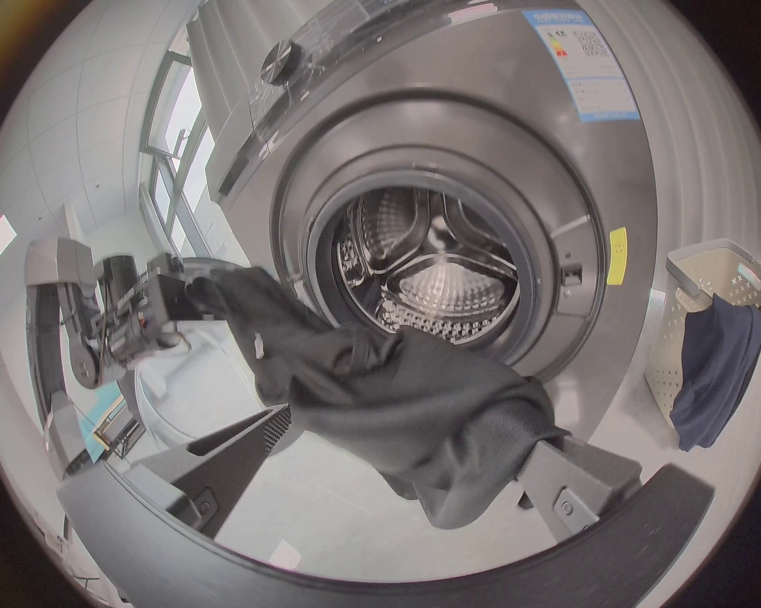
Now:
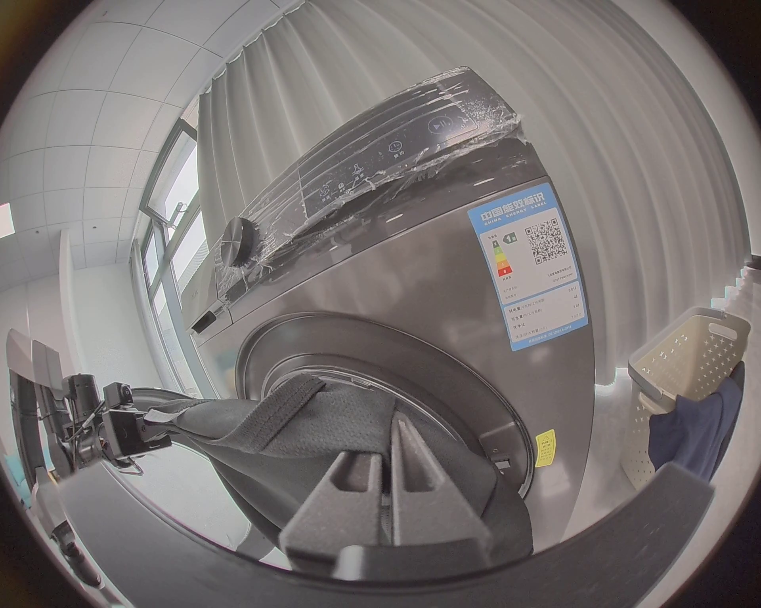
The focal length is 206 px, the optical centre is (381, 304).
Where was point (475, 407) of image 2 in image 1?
[549, 191]
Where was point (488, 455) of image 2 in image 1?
[559, 264]
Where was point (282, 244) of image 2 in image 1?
[339, 41]
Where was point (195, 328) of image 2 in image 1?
[222, 190]
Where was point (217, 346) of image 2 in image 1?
[248, 196]
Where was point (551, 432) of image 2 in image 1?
[623, 232]
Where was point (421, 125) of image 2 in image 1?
out of view
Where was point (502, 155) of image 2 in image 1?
out of view
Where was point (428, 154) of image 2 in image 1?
out of view
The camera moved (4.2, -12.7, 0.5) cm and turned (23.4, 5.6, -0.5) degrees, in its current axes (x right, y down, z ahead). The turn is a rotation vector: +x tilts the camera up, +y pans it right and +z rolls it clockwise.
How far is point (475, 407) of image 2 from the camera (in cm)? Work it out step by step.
Same point in image 1: (549, 191)
Lens distortion: too large to triangulate
Depth by eye ≈ 16.5 cm
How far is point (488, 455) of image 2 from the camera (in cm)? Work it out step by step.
Same point in image 1: (559, 264)
Lens distortion: too large to triangulate
Depth by eye ≈ 17.1 cm
